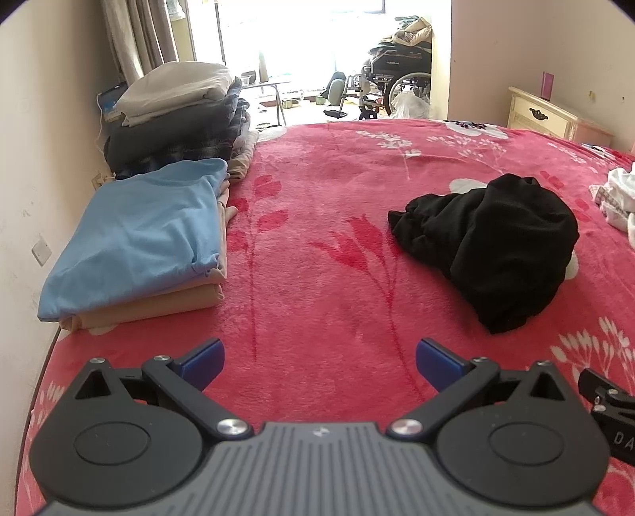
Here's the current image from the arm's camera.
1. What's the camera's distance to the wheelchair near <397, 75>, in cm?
The wheelchair near <397, 75> sits about 176.3 cm away.
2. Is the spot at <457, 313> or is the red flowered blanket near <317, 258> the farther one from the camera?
I'd go with the red flowered blanket near <317, 258>.
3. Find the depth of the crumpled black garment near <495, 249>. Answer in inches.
I'd say 9.7 in.
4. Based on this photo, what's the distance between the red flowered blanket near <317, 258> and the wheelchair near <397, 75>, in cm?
Close to 207.1 cm.
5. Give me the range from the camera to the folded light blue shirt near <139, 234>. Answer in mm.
That's 281 mm.
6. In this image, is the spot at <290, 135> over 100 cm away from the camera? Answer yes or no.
No.
